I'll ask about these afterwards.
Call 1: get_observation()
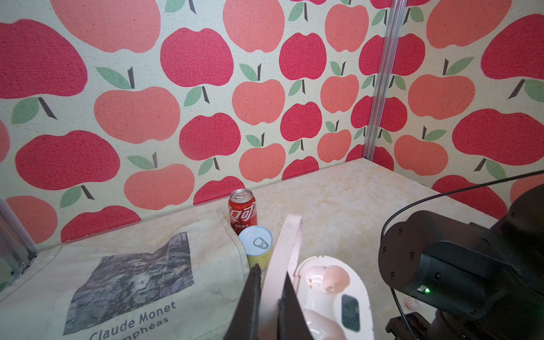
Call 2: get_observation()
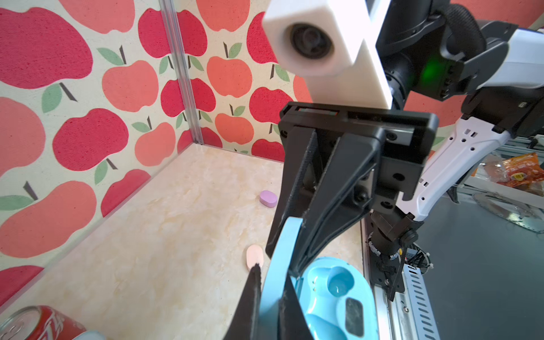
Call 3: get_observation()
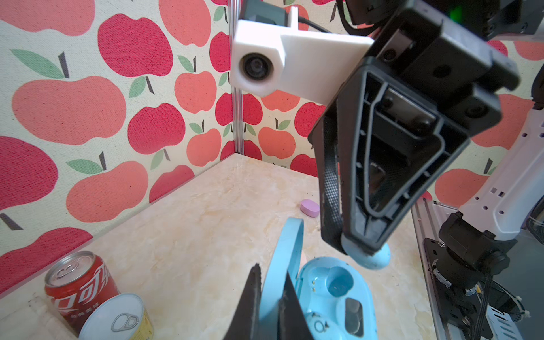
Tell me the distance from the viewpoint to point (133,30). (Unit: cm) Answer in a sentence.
It's about 48.1 cm away.
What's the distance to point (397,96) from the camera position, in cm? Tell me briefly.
Around 9.5 cm.
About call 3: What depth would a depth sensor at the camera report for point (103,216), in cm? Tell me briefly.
50.3 cm or so.
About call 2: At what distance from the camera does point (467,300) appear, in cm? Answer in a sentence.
I'd say 41.4 cm.
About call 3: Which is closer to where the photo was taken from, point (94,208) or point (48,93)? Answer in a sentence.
Point (48,93) is closer to the camera.
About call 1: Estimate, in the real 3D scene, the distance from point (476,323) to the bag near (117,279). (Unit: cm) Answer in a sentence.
It comes to 42.6 cm.
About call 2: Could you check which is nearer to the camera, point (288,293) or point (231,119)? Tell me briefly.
Point (288,293).
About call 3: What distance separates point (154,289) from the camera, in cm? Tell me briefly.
36.9 cm.
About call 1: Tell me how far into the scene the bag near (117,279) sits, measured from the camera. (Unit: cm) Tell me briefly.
30.5 cm.
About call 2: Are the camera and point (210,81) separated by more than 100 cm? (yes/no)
No
